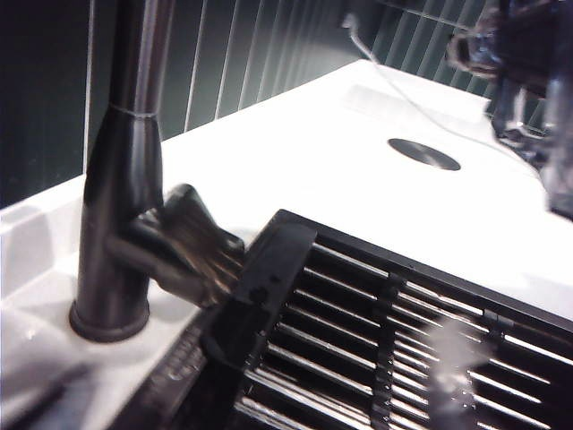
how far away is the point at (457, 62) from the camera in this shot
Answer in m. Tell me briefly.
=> 0.174 m from the camera.
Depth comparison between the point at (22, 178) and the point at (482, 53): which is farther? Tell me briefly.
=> I'd go with the point at (22, 178).
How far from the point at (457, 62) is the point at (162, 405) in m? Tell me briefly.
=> Looks like 0.225 m.
